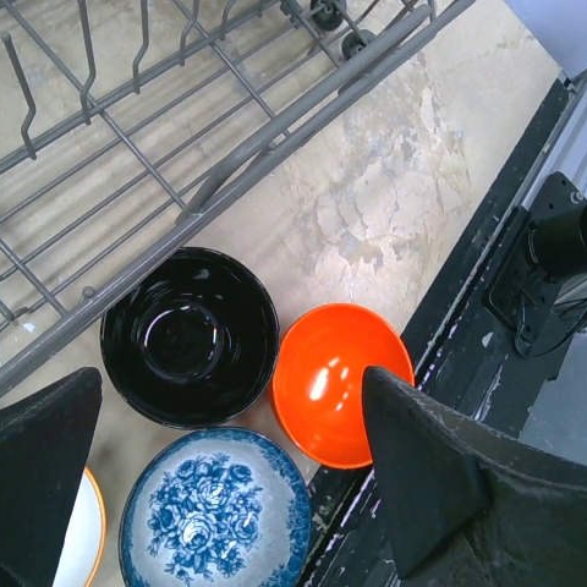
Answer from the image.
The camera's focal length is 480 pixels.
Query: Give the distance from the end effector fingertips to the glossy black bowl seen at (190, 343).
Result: approx. 191 mm
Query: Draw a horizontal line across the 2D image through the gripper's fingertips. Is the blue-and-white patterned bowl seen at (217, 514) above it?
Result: no
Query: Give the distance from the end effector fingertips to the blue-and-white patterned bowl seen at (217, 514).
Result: approx. 216 mm
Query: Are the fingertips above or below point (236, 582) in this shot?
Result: above
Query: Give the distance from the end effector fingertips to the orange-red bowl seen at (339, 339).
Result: approx. 217 mm
